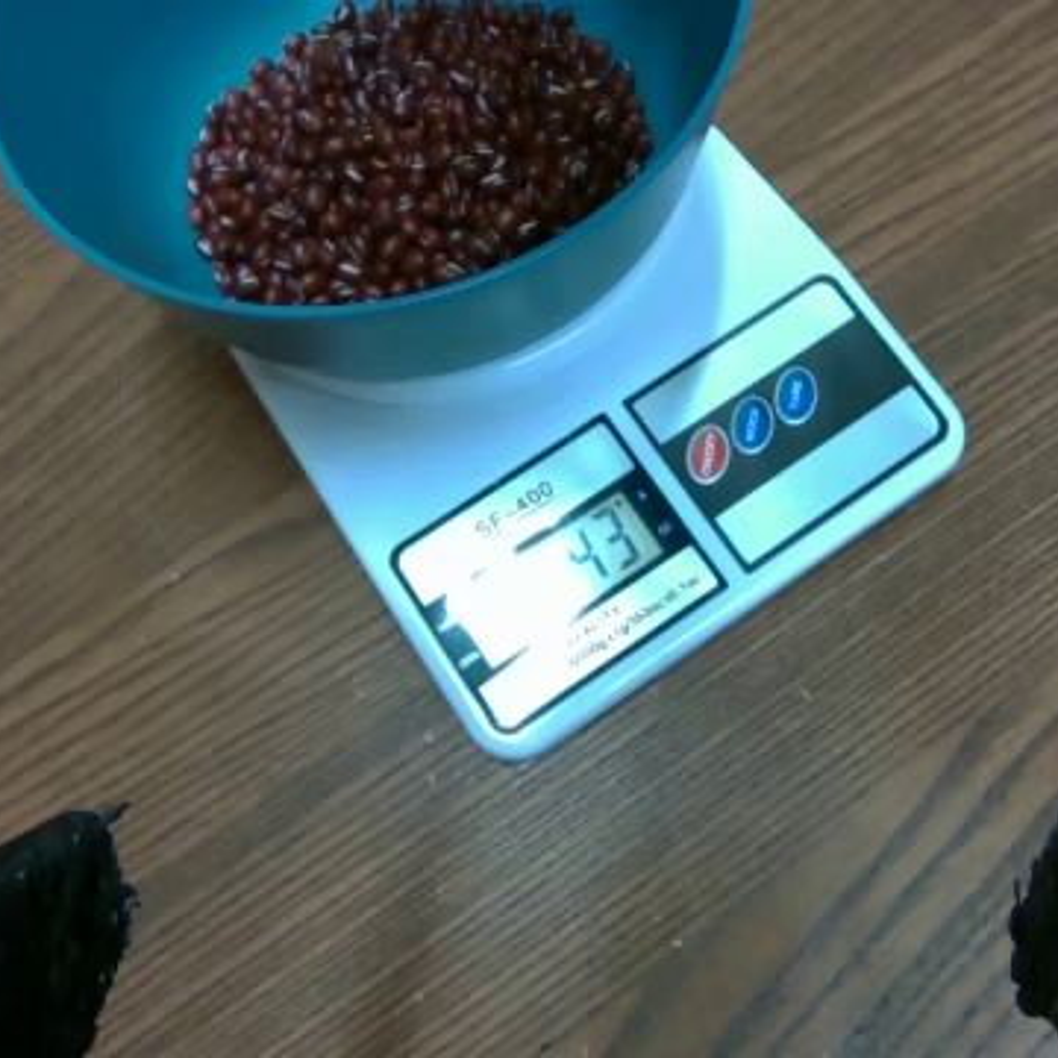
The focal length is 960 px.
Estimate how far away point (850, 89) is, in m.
0.31
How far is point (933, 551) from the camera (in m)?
0.26
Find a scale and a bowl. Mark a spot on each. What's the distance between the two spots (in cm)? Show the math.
Scale: at (583, 495), depth ~ 24.9 cm
Bowl: at (101, 72), depth ~ 23.5 cm
Difference across the image ~ 15.9 cm
Depth difference = 24.9 - 23.5 = 1.4 cm
Distance = sqrt(difference across the image**2 + depth difference**2) = sqrt(15.9**2 + 1.4**2) = 16.0 cm
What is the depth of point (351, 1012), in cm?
22.9
